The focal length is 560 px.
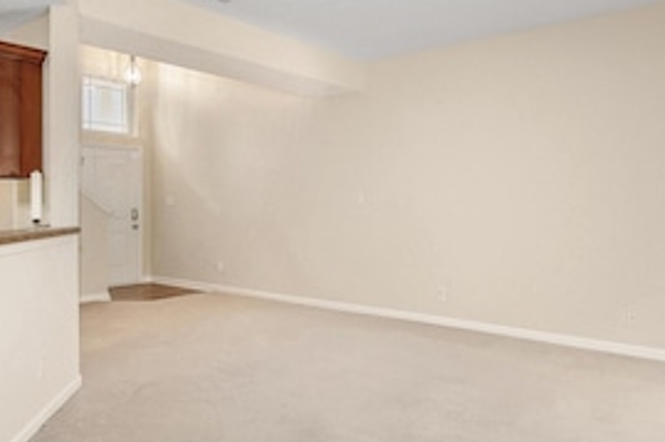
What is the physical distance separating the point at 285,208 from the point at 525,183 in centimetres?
299

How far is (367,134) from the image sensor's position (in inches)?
249

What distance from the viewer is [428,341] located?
5.16m

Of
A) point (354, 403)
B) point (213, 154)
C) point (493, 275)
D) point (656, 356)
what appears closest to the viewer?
point (354, 403)

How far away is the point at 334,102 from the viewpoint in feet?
21.5

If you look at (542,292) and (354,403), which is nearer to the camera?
(354,403)

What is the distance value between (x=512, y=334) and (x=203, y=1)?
402cm

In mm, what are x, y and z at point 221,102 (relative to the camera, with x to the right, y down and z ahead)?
(-1574, -1660, 7574)

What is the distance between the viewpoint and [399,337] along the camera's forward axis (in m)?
5.34

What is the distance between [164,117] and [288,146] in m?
2.37

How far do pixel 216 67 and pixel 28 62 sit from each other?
1.86m

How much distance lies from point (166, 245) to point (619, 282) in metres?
5.99

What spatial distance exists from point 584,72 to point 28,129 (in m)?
4.38

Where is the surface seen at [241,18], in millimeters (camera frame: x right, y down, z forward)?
(-803, -1740, 4654)

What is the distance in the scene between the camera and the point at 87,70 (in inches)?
296

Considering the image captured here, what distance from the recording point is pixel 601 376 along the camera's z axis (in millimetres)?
4238

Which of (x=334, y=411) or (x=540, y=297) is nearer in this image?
(x=334, y=411)

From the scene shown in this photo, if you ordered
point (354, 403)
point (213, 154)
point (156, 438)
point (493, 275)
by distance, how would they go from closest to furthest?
point (156, 438) < point (354, 403) < point (493, 275) < point (213, 154)

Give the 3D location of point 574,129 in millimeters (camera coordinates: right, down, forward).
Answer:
(2062, -810, 4956)

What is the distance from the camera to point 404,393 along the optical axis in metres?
3.81

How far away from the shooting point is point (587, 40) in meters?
4.85

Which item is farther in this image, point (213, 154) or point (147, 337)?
point (213, 154)

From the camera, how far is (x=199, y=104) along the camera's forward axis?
7792 millimetres
